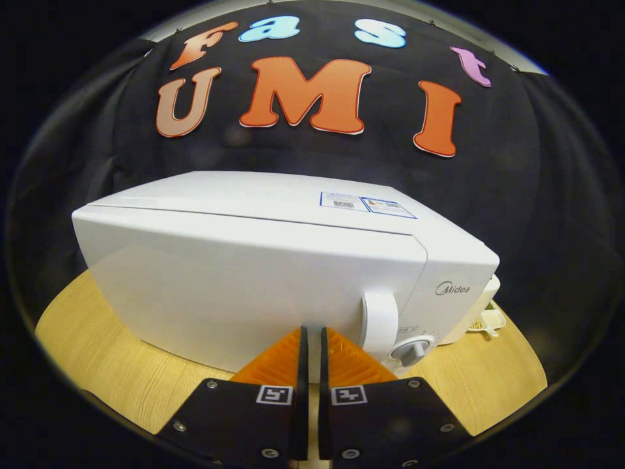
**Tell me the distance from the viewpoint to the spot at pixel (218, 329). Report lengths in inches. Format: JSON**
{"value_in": 5.9}

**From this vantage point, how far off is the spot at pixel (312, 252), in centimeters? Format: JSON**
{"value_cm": 11.0}

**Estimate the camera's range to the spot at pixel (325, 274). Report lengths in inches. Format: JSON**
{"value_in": 4.6}

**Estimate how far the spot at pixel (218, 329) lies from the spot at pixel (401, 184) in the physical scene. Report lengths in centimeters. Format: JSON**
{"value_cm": 57.3}

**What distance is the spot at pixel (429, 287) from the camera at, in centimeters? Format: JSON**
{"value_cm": 11.7}

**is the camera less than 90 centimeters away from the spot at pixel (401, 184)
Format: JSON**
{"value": true}

